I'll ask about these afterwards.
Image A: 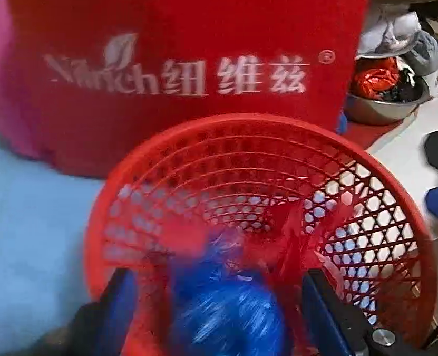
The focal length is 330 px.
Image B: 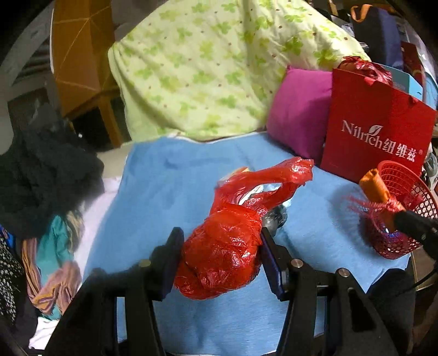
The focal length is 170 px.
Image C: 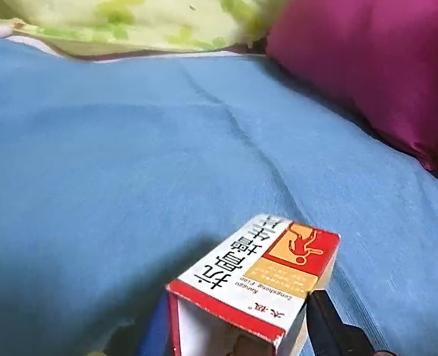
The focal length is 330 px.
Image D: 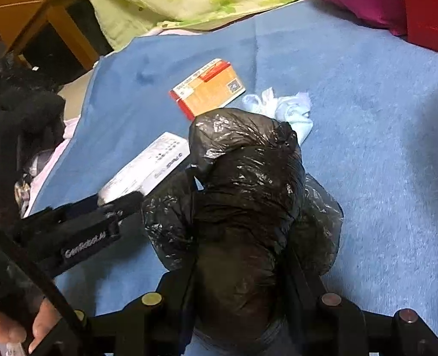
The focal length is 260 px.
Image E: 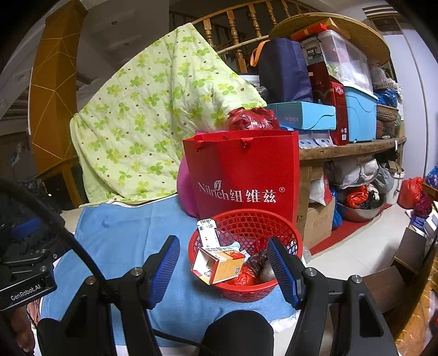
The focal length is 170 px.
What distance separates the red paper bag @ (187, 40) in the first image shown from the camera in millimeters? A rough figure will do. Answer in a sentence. It's roughly 234 mm from the lens.
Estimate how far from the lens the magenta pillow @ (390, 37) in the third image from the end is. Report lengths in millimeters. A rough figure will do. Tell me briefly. Roughly 329 mm from the viewpoint.
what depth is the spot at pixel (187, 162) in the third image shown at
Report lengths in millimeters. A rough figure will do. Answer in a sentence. It's 274 mm away.
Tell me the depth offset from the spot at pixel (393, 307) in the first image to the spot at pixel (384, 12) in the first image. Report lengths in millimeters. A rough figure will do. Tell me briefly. 713 mm farther.
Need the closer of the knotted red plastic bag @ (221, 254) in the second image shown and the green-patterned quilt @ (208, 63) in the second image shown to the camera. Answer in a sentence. The closer one is the knotted red plastic bag.
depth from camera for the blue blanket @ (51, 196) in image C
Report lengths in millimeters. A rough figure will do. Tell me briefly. About 232 mm from the camera.
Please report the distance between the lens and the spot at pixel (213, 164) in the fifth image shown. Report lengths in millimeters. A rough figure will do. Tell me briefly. About 440 mm.
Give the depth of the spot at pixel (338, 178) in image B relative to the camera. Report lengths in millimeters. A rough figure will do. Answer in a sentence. That's 431 mm.
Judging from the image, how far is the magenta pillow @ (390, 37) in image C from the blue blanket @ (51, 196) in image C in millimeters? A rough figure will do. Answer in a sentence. I get 396 mm.
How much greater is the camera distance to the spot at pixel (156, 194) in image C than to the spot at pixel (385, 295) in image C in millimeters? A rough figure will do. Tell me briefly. About 57 mm.
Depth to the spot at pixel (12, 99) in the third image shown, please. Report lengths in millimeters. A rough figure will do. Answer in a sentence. It's 328 mm away.
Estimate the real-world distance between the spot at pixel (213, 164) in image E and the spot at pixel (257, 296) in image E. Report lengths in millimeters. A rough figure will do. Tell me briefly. Approximately 336 mm.
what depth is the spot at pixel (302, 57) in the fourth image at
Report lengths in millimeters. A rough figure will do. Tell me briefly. About 320 mm.
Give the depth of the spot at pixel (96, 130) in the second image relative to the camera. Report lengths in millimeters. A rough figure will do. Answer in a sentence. It's 818 mm away.
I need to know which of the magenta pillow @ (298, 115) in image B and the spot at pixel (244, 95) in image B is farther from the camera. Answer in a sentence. It's the spot at pixel (244, 95) in image B.
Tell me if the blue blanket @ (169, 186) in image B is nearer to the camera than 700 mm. yes
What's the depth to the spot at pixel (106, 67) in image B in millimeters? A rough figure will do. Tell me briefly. Depth: 691 mm.
